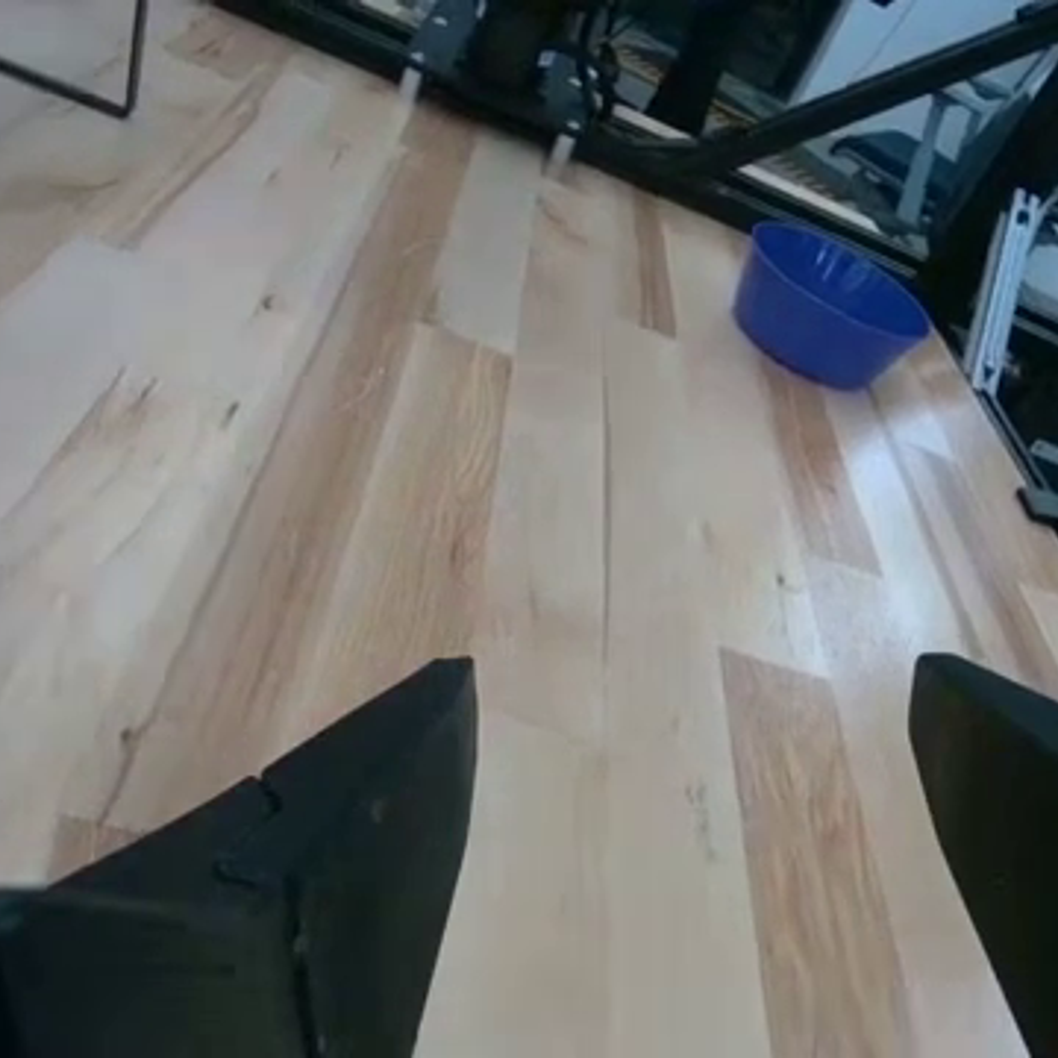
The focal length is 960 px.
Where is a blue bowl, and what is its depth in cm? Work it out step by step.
Position in the image: (818, 312)
Edges: (748, 260), (894, 358)
Size in the image = √((894 − 748)² + (358 − 260)²) = 176 px
Actual size ≈ 10.0 cm
Depth = focal length × actual size ÷ size in the image = 960 × 10.0 ÷ 176 = 54.5 cm
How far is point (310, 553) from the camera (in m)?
0.291
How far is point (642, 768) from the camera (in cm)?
28.3
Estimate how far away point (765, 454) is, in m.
0.461
